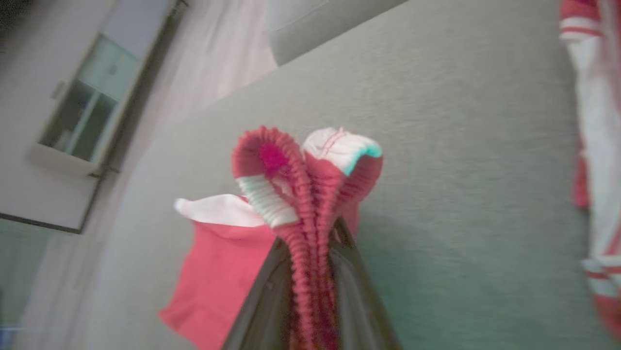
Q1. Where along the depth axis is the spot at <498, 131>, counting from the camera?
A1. 157 mm

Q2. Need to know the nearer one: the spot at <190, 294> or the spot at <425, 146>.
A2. The spot at <425, 146>

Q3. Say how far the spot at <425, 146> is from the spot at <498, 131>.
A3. 46 mm

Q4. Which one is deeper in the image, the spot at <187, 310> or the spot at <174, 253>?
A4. The spot at <174, 253>

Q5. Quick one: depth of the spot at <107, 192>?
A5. 1793 mm

